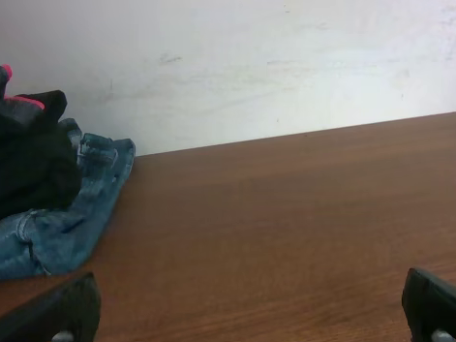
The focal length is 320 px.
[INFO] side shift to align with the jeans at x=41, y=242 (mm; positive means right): -227
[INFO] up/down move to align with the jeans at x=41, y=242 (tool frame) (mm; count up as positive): -137
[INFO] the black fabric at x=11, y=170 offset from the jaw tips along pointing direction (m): 0.243
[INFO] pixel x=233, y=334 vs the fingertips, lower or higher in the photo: lower
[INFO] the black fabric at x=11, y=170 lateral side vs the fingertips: left
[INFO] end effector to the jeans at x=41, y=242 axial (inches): 7.7
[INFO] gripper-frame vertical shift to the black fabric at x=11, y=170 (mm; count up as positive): -74
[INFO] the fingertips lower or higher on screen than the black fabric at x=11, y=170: lower
